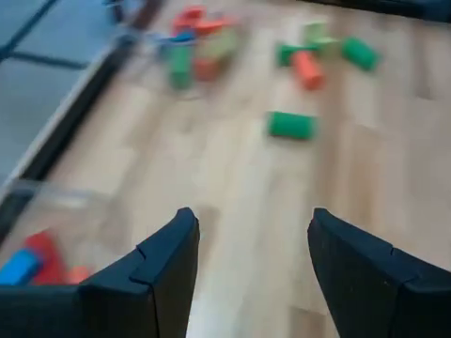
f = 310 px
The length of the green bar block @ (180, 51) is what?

The estimate for the length of the green bar block @ (180, 51) is 67mm.

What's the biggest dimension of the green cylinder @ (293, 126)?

Measured along its longest side, the green cylinder @ (293, 126) is about 59mm.

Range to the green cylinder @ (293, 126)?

The green cylinder @ (293, 126) appears at a camera distance of 397mm.

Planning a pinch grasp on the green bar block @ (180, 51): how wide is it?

A grasp on the green bar block @ (180, 51) requires a jaw opening of about 33mm.

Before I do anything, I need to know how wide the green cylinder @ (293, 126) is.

The estimated width of the green cylinder @ (293, 126) is 32mm.

